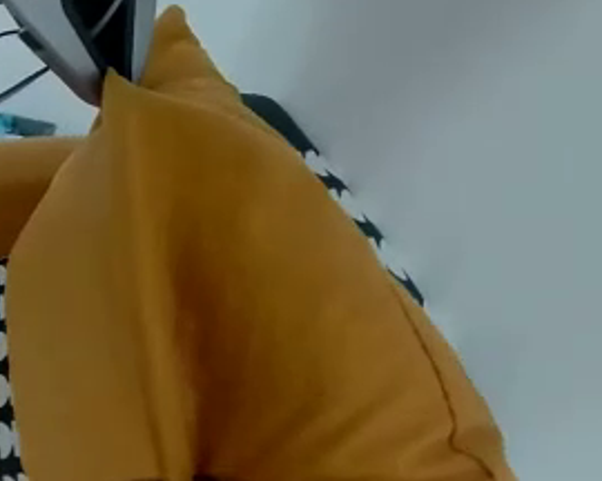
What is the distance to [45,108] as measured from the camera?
809 millimetres

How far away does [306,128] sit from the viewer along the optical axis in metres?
0.418

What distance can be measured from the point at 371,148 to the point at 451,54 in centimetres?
11.1

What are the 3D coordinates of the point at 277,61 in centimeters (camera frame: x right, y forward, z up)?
(-2.1, 45.8, 24.4)

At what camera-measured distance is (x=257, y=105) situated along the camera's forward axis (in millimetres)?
442

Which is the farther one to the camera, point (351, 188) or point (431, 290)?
point (351, 188)

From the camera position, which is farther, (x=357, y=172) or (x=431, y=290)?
(x=357, y=172)

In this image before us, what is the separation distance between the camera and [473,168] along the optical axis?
10.35 inches

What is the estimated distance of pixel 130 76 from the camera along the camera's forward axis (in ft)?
0.664

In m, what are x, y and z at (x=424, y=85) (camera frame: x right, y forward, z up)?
(0.108, 0.295, 0.131)

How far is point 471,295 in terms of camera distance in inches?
10.17

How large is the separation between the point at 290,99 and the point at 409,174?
0.671 feet

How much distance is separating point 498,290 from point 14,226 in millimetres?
586

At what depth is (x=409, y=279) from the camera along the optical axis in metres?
0.299

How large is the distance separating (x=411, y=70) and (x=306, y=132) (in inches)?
5.83

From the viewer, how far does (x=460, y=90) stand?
0.268 m

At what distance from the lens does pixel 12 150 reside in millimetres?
363

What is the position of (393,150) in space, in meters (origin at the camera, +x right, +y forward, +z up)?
(0.085, 0.324, 0.082)

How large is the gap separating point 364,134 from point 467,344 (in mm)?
212

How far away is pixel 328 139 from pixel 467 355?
25.7 centimetres
